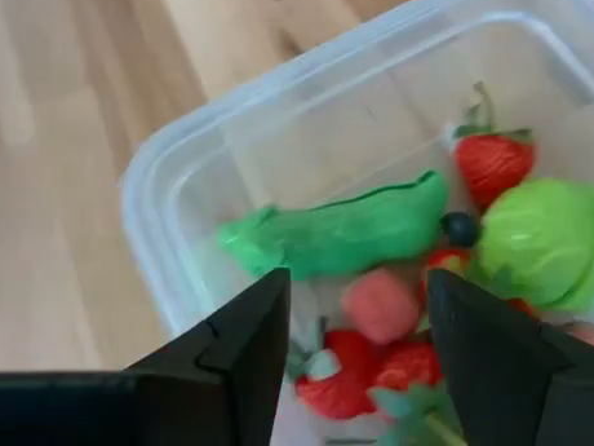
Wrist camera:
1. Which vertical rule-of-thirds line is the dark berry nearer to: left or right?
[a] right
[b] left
[a] right
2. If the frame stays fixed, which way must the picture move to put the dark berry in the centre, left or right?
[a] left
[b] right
[a] left
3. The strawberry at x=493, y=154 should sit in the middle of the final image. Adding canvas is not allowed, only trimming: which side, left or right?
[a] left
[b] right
[a] left
